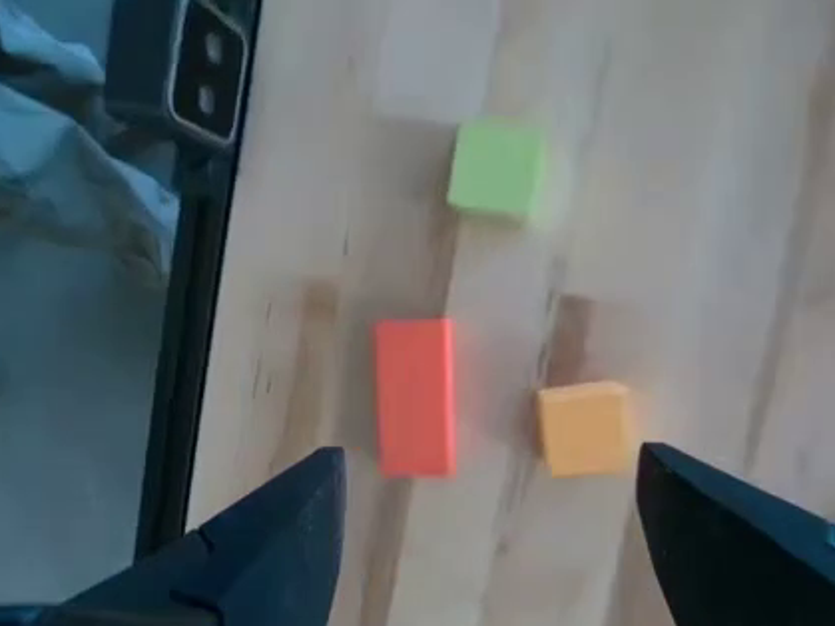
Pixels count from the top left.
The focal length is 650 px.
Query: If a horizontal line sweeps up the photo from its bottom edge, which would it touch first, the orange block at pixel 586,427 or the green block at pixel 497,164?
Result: the orange block
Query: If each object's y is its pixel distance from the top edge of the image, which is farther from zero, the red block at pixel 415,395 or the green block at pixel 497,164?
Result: the red block
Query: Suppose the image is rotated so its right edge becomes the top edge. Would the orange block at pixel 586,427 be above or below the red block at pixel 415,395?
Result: above
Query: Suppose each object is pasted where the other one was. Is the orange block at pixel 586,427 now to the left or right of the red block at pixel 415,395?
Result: left
